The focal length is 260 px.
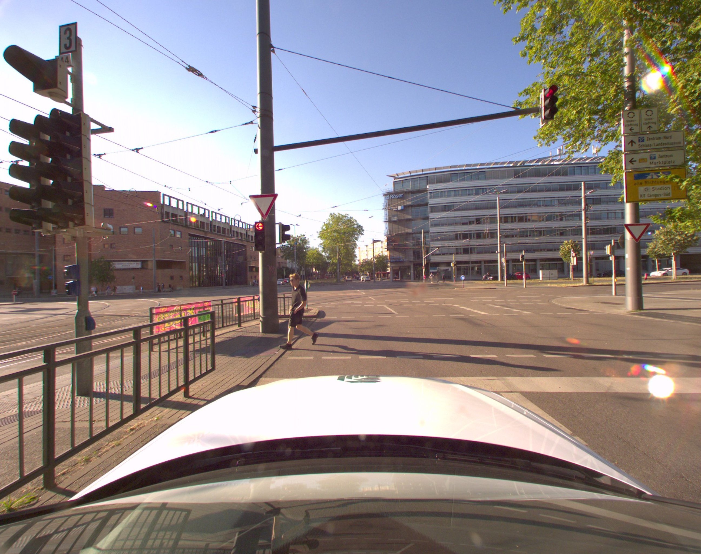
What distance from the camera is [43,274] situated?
150 feet

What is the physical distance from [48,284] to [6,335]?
2778 inches

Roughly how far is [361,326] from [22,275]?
6707 centimetres

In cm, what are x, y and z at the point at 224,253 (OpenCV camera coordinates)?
(-3464, -577, 6922)

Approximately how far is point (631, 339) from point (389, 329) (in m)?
5.59

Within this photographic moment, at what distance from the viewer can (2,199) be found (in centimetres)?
4912

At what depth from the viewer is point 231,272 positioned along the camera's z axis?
7179 centimetres

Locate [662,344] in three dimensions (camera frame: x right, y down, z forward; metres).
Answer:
(6.64, 1.46, 5.67)

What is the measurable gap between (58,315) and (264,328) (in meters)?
15.6

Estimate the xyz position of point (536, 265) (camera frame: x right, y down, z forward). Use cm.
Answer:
(4062, -221, 5871)

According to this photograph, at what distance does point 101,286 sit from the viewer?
4661cm

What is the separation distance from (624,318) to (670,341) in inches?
141

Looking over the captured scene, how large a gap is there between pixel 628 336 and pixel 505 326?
8.58 feet

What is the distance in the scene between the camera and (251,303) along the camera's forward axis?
30.4 feet

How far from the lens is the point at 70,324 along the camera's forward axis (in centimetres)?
1086

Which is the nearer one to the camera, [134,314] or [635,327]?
[635,327]

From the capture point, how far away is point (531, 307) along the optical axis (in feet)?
39.8

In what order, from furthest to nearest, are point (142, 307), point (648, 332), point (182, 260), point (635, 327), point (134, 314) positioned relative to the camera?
point (182, 260), point (142, 307), point (134, 314), point (635, 327), point (648, 332)

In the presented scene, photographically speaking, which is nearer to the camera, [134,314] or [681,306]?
[681,306]

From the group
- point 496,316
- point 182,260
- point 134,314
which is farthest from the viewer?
point 182,260

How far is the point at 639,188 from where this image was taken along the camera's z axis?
1004cm

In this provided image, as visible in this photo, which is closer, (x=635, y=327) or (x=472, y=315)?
(x=635, y=327)

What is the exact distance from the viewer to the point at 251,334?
7.36 metres
